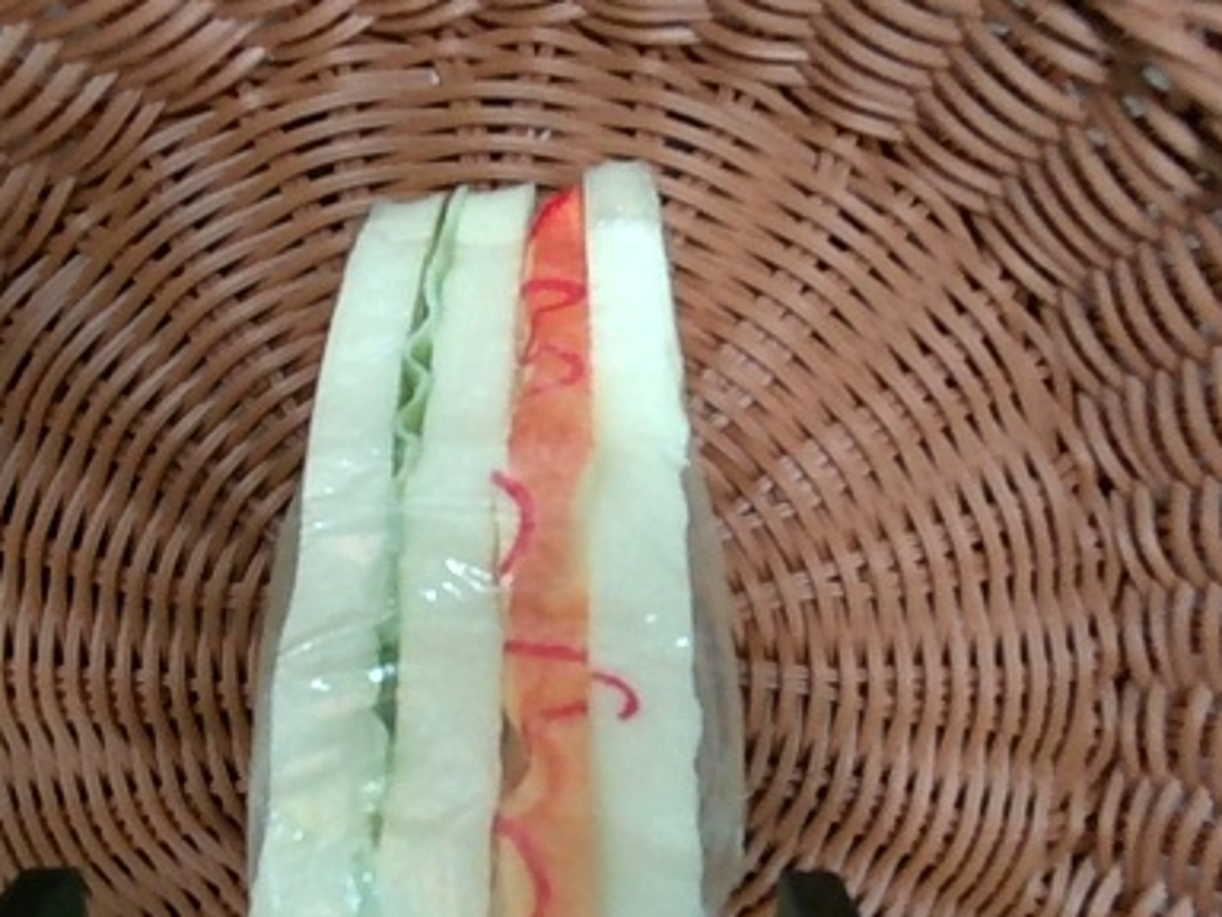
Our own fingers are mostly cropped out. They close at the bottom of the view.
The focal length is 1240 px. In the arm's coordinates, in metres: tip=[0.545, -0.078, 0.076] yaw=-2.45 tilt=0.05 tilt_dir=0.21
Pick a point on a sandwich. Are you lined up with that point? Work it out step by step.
Sandwich: at (498, 772)
Going straight down, the gripper lands at: (442, 896)
Offset right in the image ~ 0.010 m
Offset up in the image ~ 0.027 m
Image right, in the arm's axes = (cos(yaw), sin(yaw)) = (cos(-2.45), sin(-2.45)) = (-0.770, -0.638)
Image up, in the arm's axes = (-sin(yaw), cos(yaw)) = (0.638, -0.770)
Move = offset right * image right + offset up * image up = 0.010 * (-0.770, -0.638) + 0.027 * (0.638, -0.770) = (0.010, -0.027) m
New position = tip + move = (0.545, -0.078) + (0.010, -0.027) = (0.555, -0.105) m
Length of the move = sqrt(0.010**2 + (-0.027)**2) = 0.029 m
Lined up (within 0.02 m)? 0.029 >= 0.02, so no
